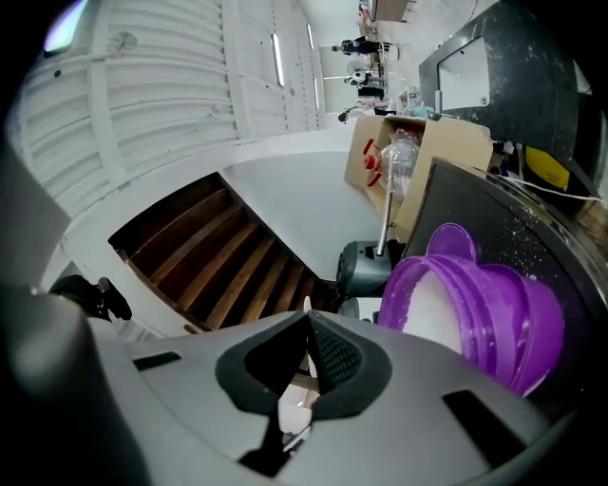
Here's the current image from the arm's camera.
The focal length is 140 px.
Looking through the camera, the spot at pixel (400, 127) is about 2.2 feet away.
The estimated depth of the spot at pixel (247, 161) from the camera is 4.5 feet.
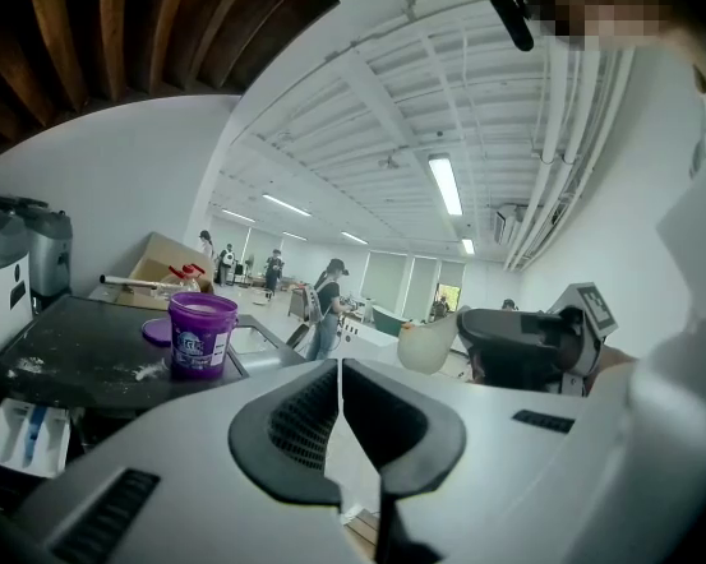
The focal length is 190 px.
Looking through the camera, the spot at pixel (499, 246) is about 12.8 feet away.
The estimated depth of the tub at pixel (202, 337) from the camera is 1.1 feet.
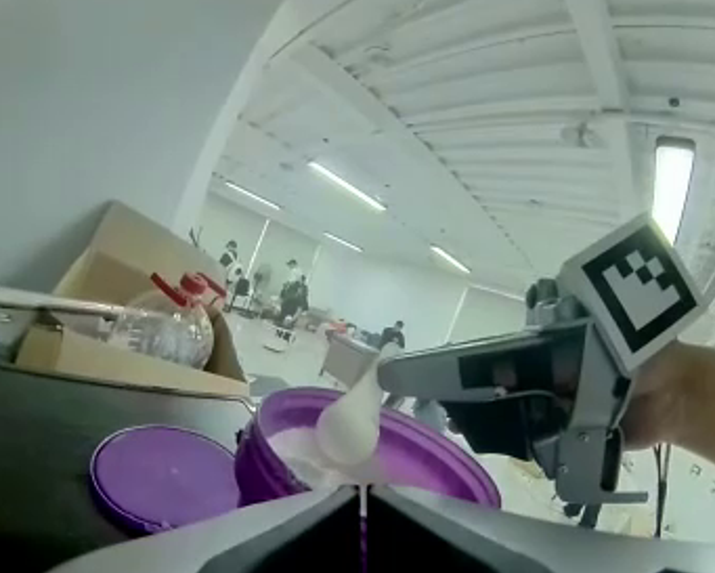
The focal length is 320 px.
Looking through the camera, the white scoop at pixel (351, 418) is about 0.7 feet away.
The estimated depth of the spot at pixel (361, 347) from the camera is 14.9 feet.
